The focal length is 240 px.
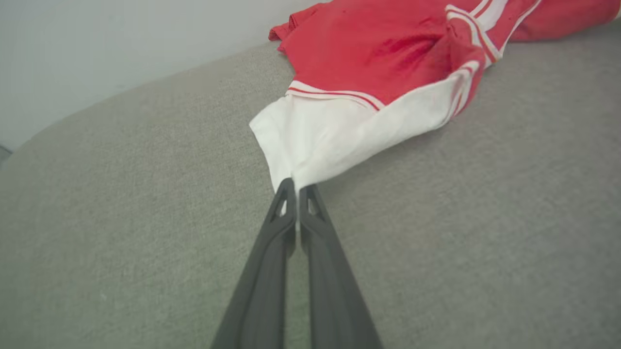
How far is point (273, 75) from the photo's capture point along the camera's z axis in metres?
0.253

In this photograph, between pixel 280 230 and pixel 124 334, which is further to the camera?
pixel 124 334

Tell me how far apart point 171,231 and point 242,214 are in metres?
0.051

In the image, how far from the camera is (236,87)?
252mm

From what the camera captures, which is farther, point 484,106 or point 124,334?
point 484,106

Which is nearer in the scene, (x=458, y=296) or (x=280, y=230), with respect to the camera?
(x=280, y=230)

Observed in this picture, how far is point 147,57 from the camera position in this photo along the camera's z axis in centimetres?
41.8

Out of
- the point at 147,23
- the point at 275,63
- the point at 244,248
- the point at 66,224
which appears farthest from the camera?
the point at 147,23

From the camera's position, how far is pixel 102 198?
0.619 ft

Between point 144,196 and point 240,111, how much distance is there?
0.353 feet

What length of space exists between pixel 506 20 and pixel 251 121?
0.864 ft

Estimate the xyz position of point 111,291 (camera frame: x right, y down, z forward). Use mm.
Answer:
(-127, 80, 145)

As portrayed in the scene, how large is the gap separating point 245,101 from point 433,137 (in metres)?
0.171

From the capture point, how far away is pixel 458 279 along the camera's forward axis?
0.412 feet

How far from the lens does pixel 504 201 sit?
0.144 metres

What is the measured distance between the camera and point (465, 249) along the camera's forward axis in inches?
5.24

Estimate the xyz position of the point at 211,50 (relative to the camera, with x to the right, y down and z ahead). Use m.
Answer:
(-0.185, -0.222, 0.442)

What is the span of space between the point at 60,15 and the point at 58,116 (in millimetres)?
202

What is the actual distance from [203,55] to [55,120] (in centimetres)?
32.4

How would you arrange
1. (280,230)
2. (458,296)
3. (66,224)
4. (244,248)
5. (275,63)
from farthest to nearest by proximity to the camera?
(275,63) → (66,224) → (244,248) → (458,296) → (280,230)

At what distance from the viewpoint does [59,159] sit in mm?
232

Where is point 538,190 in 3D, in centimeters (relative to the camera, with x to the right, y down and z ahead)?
(14.8, 1.5, 14.6)

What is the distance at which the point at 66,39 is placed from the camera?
1.163ft
